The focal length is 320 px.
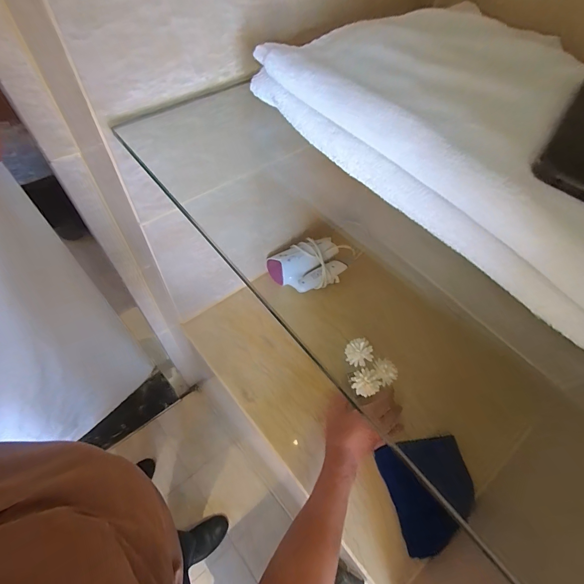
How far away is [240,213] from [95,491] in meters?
0.43

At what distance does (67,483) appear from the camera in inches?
11.15

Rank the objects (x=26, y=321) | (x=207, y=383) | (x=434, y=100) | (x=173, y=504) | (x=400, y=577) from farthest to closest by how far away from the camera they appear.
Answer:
1. (x=207, y=383)
2. (x=173, y=504)
3. (x=26, y=321)
4. (x=400, y=577)
5. (x=434, y=100)

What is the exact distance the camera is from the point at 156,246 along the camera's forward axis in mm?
477

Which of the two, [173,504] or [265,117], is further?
[173,504]

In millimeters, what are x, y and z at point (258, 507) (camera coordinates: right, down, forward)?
(-132, 848, 1184)

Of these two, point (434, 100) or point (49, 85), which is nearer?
point (434, 100)

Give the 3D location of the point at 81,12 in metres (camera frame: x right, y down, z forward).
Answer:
(-0.165, -0.216, 0.260)

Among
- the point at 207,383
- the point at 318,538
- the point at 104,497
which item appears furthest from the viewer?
the point at 207,383

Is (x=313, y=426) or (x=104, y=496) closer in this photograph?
(x=104, y=496)

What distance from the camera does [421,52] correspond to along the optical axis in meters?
0.31

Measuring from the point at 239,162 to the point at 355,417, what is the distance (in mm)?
426

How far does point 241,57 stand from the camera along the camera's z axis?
37.0 centimetres

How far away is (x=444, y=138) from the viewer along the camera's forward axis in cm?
24.4

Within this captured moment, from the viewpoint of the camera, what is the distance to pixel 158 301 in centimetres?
80.0

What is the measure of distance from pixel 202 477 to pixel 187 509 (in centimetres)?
12.0

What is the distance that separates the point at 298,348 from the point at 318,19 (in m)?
0.49

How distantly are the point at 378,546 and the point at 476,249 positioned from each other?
0.50 m

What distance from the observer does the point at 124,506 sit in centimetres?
33.8

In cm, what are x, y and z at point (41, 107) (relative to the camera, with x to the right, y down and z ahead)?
(-33.6, -24.4, 43.2)

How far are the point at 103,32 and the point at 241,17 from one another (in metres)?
0.14

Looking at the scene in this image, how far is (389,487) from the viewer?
0.56 m

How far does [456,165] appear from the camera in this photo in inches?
9.33
